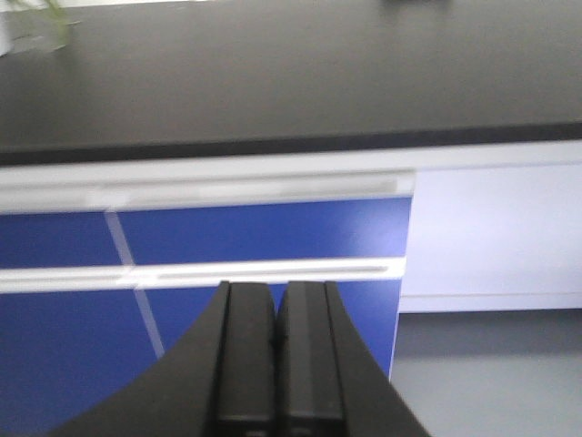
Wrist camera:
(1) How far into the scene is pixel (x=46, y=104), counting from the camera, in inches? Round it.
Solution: I'd say 23 in.
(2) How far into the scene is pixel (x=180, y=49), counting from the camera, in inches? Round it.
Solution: I'd say 29 in.
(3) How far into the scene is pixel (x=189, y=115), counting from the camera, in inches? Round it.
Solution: I'd say 21 in.
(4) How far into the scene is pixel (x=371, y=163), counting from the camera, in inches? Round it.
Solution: I'd say 19 in.
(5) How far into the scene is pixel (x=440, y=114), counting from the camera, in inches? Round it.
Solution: I'd say 19 in.
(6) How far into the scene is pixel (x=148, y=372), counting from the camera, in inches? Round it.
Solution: I'd say 3 in.
